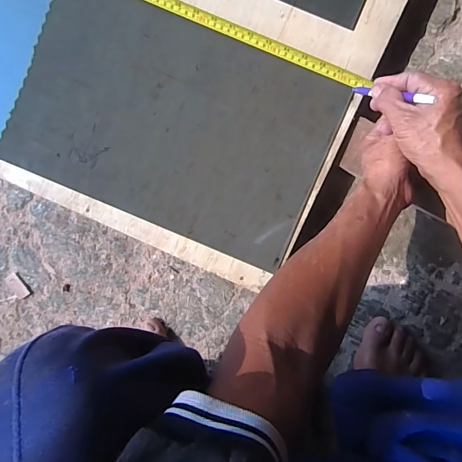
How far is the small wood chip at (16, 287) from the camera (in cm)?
56.0
